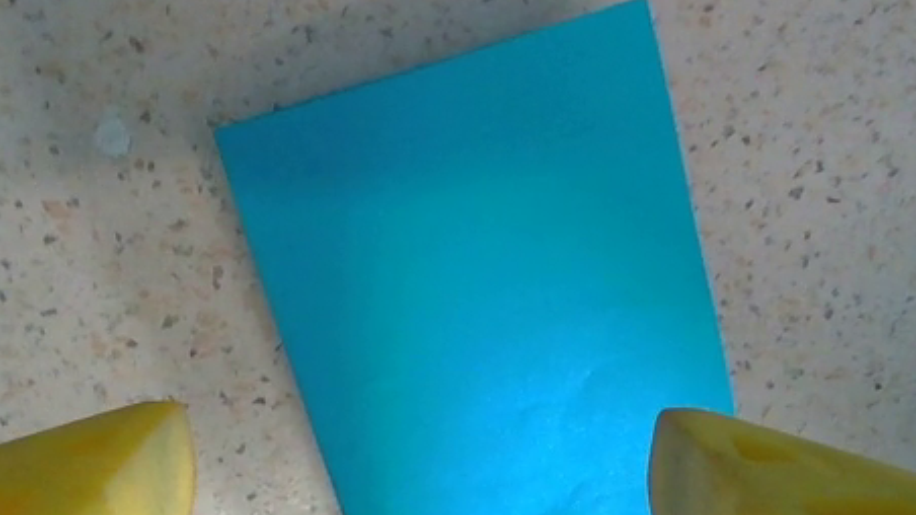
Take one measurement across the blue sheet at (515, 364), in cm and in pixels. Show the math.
Physical span ≈ 9.7 cm
Endpoints: (314, 427), (711, 304)
Apparent span = √((711 − 314)² + (427 − 304)²) = 416 px
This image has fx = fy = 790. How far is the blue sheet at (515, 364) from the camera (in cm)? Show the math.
Distance = focal length × physical span / apparent span = 790 × 9.7 / 416 = 18.4 cm
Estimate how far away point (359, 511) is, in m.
0.175
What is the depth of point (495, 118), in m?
0.175
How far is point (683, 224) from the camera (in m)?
0.185
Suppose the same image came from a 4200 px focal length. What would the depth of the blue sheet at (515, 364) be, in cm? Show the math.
Distance = focal length × physical span / apparent span = 4200 × 9.7 / 416 = 97.9 cm
